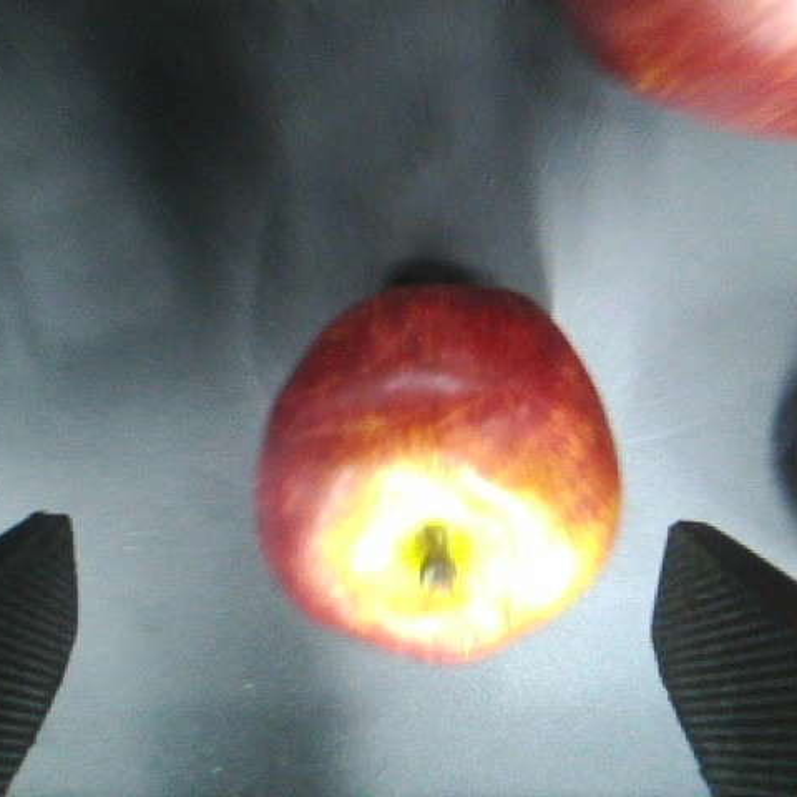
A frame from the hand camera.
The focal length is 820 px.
The red apple located at (x=439, y=475) is at a depth of 14 cm.
The breadth of the red apple located at (x=439, y=475) is about 7 cm.
